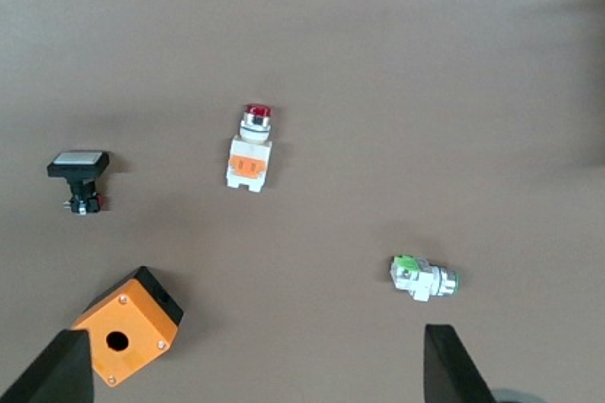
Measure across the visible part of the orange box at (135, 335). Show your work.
Real size ≈ 7.7 cm
Endpoints: (103, 296), (153, 358)
Size in the image = √((153 - 103)² + (358 - 296)²) = 80 px
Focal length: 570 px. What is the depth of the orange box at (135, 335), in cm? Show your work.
Distance from the camera = focal length · real size / size in the image = 570 · 7.7 / 80 = 54.9 cm
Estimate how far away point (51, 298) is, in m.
0.60
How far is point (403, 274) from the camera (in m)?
0.55
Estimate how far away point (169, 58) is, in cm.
54.4
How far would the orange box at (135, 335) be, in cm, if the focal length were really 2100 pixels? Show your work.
Distance from the camera = focal length · real size / size in the image = 2100 · 7.7 / 80 = 202.1 cm
